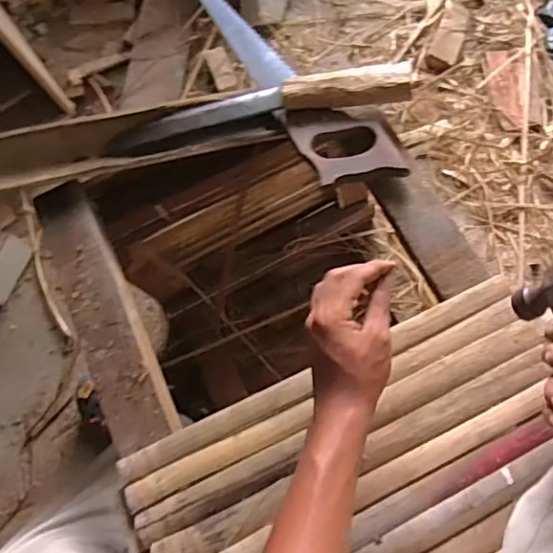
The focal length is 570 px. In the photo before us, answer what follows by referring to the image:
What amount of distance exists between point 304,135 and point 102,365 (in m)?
0.325

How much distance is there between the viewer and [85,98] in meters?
1.269

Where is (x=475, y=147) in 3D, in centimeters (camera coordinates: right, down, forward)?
(40.9, -26.6, 111.7)

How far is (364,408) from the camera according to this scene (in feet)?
1.461

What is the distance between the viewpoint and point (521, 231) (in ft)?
3.455

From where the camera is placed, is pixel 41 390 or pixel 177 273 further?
pixel 41 390

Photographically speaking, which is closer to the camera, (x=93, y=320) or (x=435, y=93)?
(x=93, y=320)

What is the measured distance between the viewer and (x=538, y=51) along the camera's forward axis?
46.15 inches

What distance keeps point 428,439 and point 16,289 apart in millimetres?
926

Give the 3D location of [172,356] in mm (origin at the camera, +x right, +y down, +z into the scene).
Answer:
(-174, 134, 1042)

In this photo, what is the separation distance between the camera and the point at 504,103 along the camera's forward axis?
1.146m

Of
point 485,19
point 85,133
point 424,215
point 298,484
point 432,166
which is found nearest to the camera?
point 298,484

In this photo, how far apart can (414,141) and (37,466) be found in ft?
2.988

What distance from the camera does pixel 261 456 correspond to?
22.19 inches

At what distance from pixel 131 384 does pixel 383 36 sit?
0.987 metres

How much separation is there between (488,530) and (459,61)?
998mm

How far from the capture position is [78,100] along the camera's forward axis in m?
1.272

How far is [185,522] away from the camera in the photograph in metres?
0.561

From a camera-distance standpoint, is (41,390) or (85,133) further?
(41,390)

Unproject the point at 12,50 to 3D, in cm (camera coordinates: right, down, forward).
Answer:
(-47.5, -41.8, 107.7)

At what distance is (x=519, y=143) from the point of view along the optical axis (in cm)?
111.5

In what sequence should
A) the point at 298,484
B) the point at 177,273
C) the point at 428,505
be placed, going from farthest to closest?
the point at 177,273 → the point at 428,505 → the point at 298,484

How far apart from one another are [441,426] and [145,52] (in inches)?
41.90
